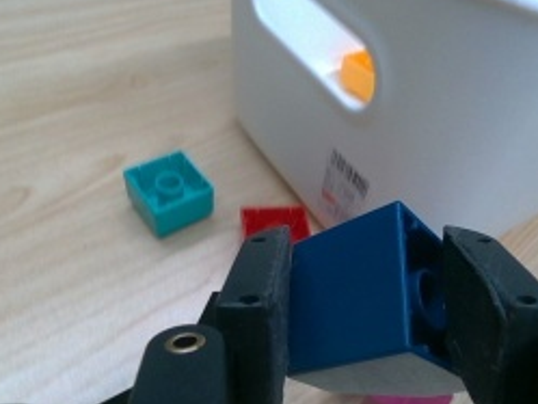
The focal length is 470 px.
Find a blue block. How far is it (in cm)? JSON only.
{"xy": [171, 193], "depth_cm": 22.5}
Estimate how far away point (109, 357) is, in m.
0.19
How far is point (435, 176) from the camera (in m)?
0.17
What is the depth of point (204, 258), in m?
0.23
